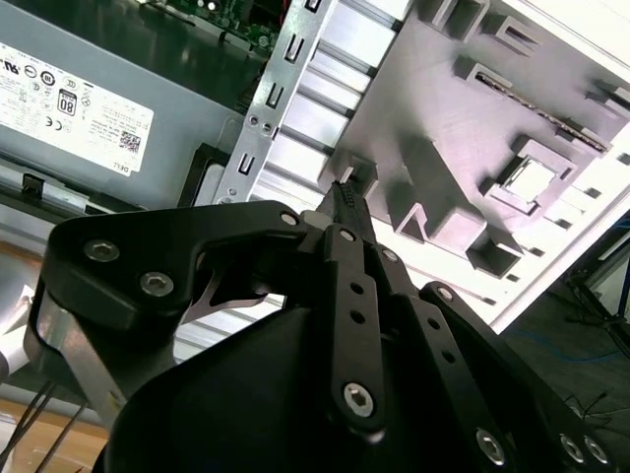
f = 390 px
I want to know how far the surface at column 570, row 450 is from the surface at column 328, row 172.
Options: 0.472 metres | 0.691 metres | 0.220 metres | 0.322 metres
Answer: 0.322 metres
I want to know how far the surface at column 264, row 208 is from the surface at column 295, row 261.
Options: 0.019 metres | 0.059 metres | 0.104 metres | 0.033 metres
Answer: 0.019 metres
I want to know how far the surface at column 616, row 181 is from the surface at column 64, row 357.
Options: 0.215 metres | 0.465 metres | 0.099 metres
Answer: 0.465 metres
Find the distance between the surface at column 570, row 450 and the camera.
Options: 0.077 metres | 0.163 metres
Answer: 0.077 metres
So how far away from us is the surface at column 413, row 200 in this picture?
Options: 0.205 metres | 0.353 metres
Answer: 0.353 metres
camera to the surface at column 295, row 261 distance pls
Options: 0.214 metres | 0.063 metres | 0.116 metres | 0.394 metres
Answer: 0.116 metres
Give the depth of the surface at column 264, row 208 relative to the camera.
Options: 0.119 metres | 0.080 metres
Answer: 0.119 metres
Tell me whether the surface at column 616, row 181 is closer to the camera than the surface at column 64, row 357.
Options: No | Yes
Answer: No
